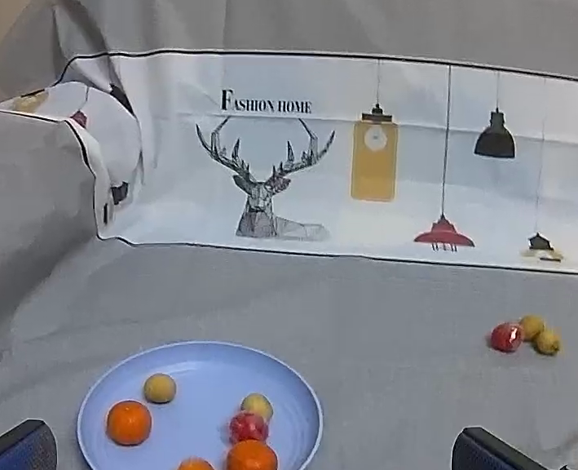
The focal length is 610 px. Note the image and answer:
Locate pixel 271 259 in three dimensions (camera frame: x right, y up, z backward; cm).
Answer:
(-2.1, -3.0, -75.1)

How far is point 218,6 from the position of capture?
82.1 centimetres

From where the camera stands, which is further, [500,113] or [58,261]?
[500,113]

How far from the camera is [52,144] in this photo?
0.676 meters

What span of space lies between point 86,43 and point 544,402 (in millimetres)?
783

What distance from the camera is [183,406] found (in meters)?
0.506

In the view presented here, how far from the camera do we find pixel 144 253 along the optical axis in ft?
2.484

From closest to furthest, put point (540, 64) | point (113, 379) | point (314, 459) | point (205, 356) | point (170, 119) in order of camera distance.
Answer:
point (314, 459)
point (113, 379)
point (205, 356)
point (540, 64)
point (170, 119)

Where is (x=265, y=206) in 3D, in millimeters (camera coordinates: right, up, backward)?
(-33, 39, -845)

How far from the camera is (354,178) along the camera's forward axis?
84.1 cm

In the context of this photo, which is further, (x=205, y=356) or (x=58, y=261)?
(x=58, y=261)

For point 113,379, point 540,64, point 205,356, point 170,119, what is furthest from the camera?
point 170,119

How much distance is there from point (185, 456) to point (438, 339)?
0.948 feet

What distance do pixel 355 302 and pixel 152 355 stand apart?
236 millimetres

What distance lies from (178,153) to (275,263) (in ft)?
0.760

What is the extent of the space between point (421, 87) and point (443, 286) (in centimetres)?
28.1

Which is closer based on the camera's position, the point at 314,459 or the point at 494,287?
the point at 314,459

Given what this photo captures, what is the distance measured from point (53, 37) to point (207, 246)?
1.434ft

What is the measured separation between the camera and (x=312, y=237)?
2.620 ft

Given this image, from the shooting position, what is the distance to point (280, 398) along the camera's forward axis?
1.673 feet

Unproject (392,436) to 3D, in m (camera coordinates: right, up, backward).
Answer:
(0.088, -0.166, -0.485)

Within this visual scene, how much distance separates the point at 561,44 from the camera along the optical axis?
75.8cm

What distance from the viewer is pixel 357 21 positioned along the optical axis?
797mm
